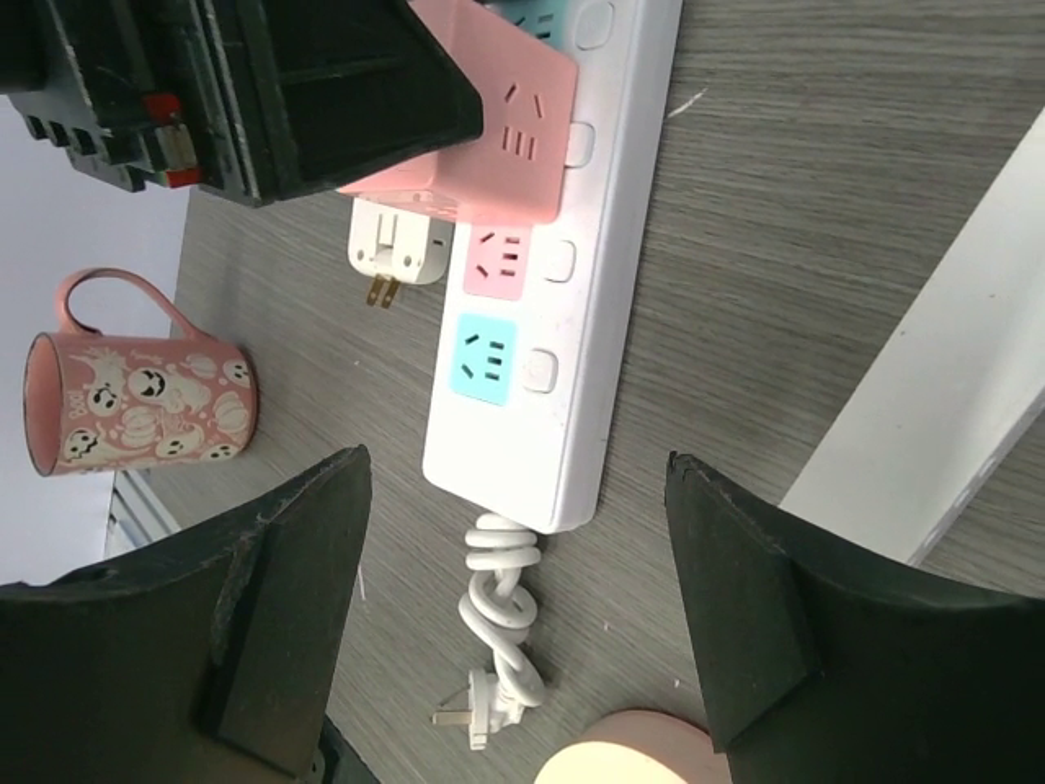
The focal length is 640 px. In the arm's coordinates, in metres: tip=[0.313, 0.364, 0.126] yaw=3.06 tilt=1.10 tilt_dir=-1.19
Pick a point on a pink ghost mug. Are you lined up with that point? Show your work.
Pink ghost mug: at (115, 404)
Where the gripper would land if lowered straight down: (714, 454)
Gap right in the picture ≈ -0.327 m
Gap up in the picture ≈ 0.019 m
Picture right, in the arm's axes = (cos(yaw), sin(yaw)) = (cos(3.06), sin(3.06)) = (-0.997, 0.082)
Picture up, in the arm's axes = (-sin(yaw), cos(yaw)) = (-0.082, -0.997)
Move = gap right × picture right + gap up × picture up = -0.327 × (-0.997, 0.082) + 0.019 × (-0.082, -0.997) = (0.324, -0.046) m
Target = tip + move = (0.313, 0.364) + (0.324, -0.046) = (0.637, 0.318) m
Length of the move = √(0.324² + (-0.046)²) = 0.327 m
Lined up (within 0.02 m)? 0.327 ≥ 0.02, so no
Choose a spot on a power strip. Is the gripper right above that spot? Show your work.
Power strip: at (534, 322)
Where the gripper would land if lowered straight down: (714, 454)
Gap right in the picture ≈ -0.057 m
Gap up in the picture ≈ 0.050 m
Picture right, in the arm's axes = (cos(yaw), sin(yaw)) = (cos(3.06), sin(3.06)) = (-0.997, 0.082)
Picture up, in the arm's axes = (-sin(yaw), cos(yaw)) = (-0.082, -0.997)
Move = gap right × picture right + gap up × picture up = -0.057 × (-0.997, 0.082) + 0.050 × (-0.082, -0.997) = (0.053, -0.055) m
Target = tip + move = (0.313, 0.364) + (0.053, -0.055) = (0.366, 0.309) m
Length of the move = √(0.053² + (-0.055)²) = 0.076 m
Lined up (within 0.02 m)? 0.076 ≥ 0.02, so no
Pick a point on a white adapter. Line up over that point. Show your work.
White adapter: at (397, 245)
Where the gripper would land if lowered straight down: (714, 454)
Gap right in the picture ≈ -0.156 m
Gap up in the picture ≈ 0.099 m
Picture right, in the arm's axes = (cos(yaw), sin(yaw)) = (cos(3.06), sin(3.06)) = (-0.997, 0.082)
Picture up, in the arm's axes = (-sin(yaw), cos(yaw)) = (-0.082, -0.997)
Move = gap right × picture right + gap up × picture up = -0.156 × (-0.997, 0.082) + 0.099 × (-0.082, -0.997) = (0.147, -0.111) m
Target = tip + move = (0.313, 0.364) + (0.147, -0.111) = (0.460, 0.253) m
Length of the move = √(0.147² + (-0.111)²) = 0.184 m
Lined up before the move (within 0.02 m)? 0.184 ≥ 0.02, so no
